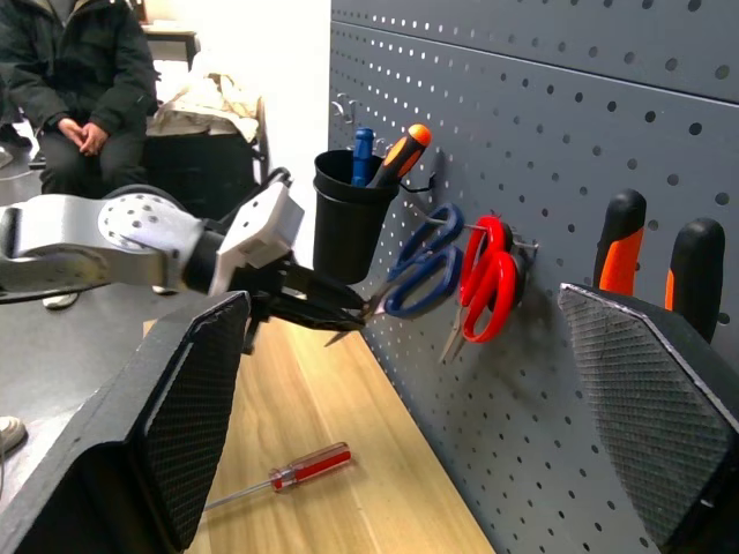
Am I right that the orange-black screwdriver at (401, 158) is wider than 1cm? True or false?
True.
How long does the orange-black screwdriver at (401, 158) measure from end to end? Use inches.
About 2.6in.
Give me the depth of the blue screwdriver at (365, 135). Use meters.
About 0.432m.
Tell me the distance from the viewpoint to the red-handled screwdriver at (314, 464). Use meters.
About 0.442m.
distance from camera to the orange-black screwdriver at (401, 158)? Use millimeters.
About 404mm.
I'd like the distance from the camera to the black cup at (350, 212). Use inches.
About 16.5in.
